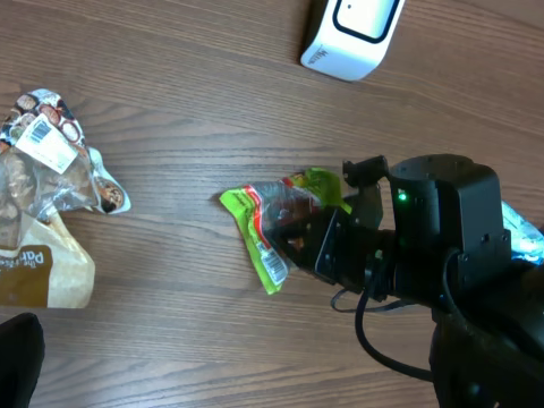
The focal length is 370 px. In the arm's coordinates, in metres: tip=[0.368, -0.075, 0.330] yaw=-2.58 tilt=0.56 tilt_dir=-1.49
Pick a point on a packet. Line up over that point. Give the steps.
Packet: pixel (5, 256)
Where the gripper would land: (147, 244)
Error right in the image ≈ -0.135 m
Error up in the image ≈ -0.007 m
Image right, in the arm's axes = (cos(yaw), sin(yaw)) = (cos(-2.58), sin(-2.58)) = (-0.846, -0.533)
Image up, in the arm's axes = (-sin(yaw), cos(yaw)) = (0.533, -0.846)
Move = error right × image right + error up × image up = -0.135 × (-0.846, -0.533) + (-0.007) × (0.533, -0.846) = (0.110, 0.078) m
Goal = tip + move = (0.368, -0.075) + (0.110, 0.078) = (0.478, 0.003) m
Distance to move = √(0.110² + 0.078²) = 0.135 m
Lined up to begin with (within 0.02 m)? 0.135 ≥ 0.02, so no
